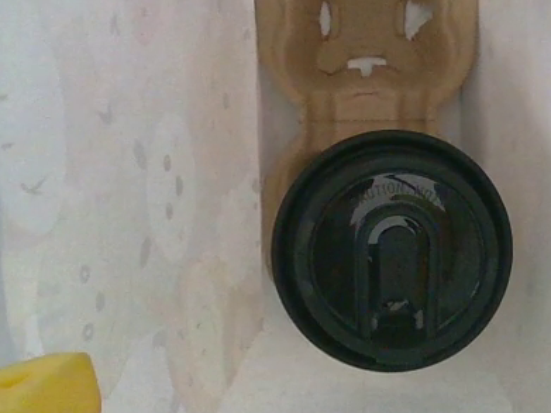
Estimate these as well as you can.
Could you tell me how far apart the round black plastic lid located at (392, 251) and the spot at pixel (120, 306) really are?
The real-world distance between the round black plastic lid located at (392, 251) and the spot at pixel (120, 306) is approximately 8.8 centimeters.
Which of the tan moulded-pulp cup carrier located at (367, 10) or the tall white paper bag located at (106, 181) is the shorter distance from the camera?
Of the tan moulded-pulp cup carrier located at (367, 10) and the tall white paper bag located at (106, 181), the camera is closer to the tall white paper bag.
how far is it the tall white paper bag located at (106, 181) to the spot at pixel (345, 59)
A string stretched from the tall white paper bag located at (106, 181) to the spot at pixel (345, 59) would measure 19.6 centimeters.
